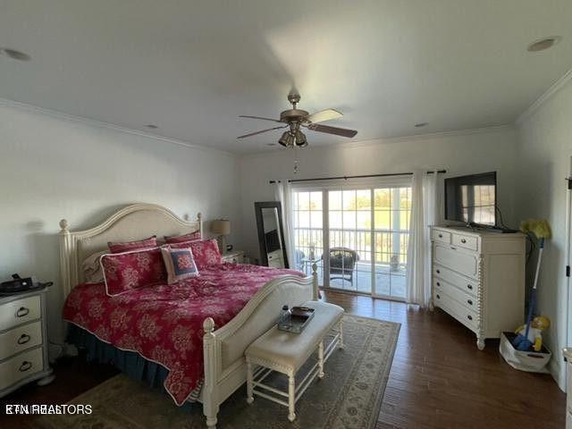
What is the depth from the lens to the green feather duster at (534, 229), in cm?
259.6
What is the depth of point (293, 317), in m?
2.432
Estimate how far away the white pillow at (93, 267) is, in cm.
284.8
